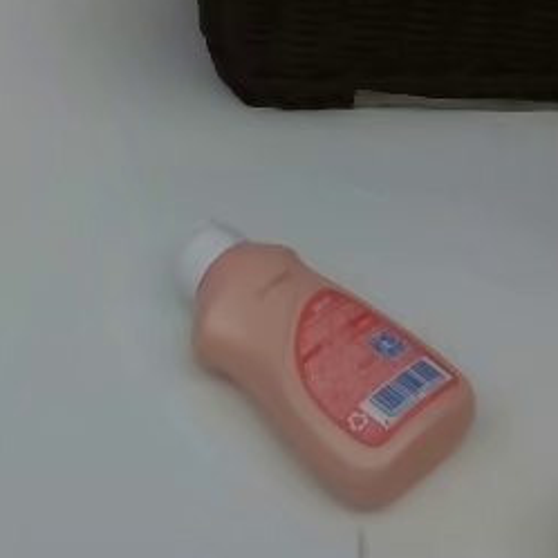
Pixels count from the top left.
Planning a pinch grasp: is the pink bottle at (x=350, y=386) narrower than the 9 centimeters finger gap?
Yes
What is the depth value of the pink bottle at (x=350, y=386), in centimeters? Digits only.
41.1
Give me a length estimate for the pink bottle at (x=350, y=386). [centimeters] Digits only.
11.2
